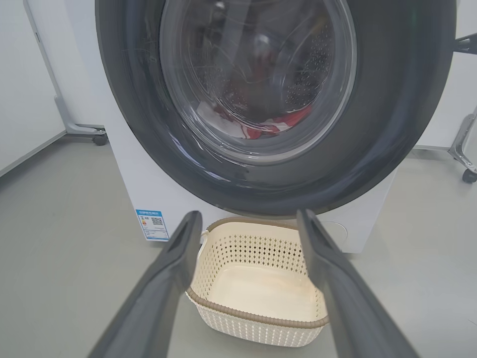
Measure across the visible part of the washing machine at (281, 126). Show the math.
Real size ≈ 53.1 cm
Edge pixels: (105, 126), (425, 126)
Size in the image = 425 - 105 = 320 px
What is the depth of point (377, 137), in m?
0.371
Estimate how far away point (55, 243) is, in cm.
65.9
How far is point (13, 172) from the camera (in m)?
0.937
